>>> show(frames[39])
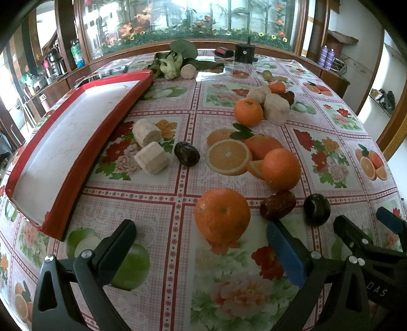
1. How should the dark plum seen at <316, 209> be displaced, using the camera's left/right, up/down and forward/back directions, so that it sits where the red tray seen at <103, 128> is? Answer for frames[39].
Left: 20.1 cm; up: 7.9 cm; forward: 4.4 cm
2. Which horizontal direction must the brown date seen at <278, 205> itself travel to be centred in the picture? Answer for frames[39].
Left
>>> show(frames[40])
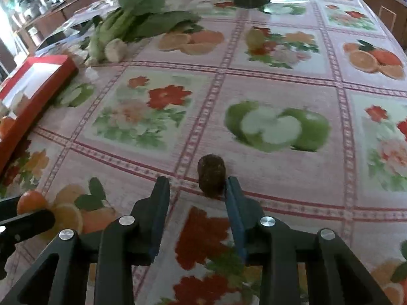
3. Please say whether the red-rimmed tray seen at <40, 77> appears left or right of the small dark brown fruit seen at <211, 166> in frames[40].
Left
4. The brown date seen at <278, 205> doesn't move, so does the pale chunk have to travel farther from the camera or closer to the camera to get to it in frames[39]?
Closer
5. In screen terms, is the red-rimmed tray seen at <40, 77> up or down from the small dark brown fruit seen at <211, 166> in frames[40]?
Up
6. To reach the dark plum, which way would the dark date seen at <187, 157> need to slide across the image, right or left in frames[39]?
Right
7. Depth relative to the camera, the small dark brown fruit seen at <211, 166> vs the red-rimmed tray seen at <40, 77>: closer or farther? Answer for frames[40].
Closer
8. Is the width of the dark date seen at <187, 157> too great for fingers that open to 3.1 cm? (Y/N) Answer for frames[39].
N
